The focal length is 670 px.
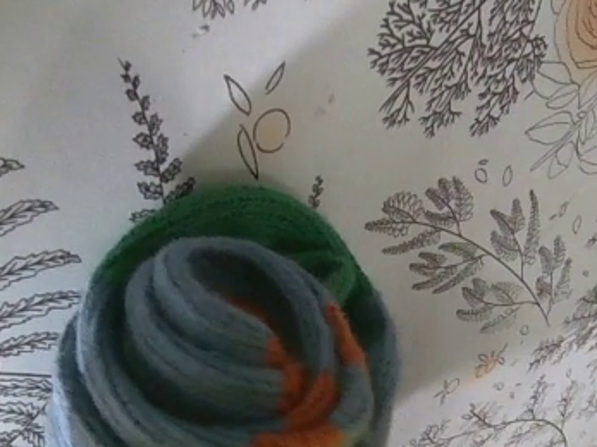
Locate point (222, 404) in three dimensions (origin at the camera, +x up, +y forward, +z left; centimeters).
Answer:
(-2.3, 8.4, 1.0)

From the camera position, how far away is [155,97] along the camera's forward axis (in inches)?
3.69

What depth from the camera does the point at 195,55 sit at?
9.5cm

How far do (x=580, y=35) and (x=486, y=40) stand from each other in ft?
0.10

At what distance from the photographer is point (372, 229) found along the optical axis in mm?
138

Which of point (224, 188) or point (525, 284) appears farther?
point (525, 284)

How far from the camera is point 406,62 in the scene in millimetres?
121

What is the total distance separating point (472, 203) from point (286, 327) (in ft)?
0.26

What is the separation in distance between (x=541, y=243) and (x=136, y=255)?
4.95 inches

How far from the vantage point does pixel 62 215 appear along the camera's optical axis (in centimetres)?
9.3

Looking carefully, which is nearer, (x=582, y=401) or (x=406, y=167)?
(x=406, y=167)

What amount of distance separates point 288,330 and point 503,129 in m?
0.08

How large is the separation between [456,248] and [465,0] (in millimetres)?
60

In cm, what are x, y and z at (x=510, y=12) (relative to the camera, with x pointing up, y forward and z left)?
(3.9, 13.1, -3.9)

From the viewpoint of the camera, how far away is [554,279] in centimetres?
20.4

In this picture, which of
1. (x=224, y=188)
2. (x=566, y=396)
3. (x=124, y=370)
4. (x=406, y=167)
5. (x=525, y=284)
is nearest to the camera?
(x=124, y=370)

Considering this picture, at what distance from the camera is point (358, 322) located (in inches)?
4.35

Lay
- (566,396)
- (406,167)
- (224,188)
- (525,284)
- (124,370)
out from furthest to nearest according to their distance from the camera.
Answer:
(566,396)
(525,284)
(406,167)
(224,188)
(124,370)

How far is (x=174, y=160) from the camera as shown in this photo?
101mm

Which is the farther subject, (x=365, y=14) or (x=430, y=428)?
(x=430, y=428)

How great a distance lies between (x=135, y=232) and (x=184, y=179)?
1.1 cm

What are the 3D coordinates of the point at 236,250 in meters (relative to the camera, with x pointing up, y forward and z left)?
(-0.004, 0.094, 0.009)

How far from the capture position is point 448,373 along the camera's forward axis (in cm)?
19.2
